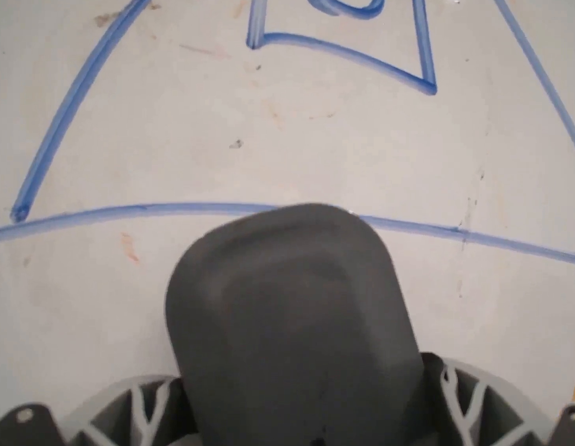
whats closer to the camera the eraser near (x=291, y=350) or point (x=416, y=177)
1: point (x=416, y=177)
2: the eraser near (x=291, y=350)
2: the eraser near (x=291, y=350)
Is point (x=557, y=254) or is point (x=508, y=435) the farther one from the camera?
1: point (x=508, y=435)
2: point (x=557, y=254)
2: point (x=557, y=254)
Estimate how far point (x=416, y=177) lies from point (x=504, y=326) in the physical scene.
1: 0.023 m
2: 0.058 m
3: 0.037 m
2: 0.058 m
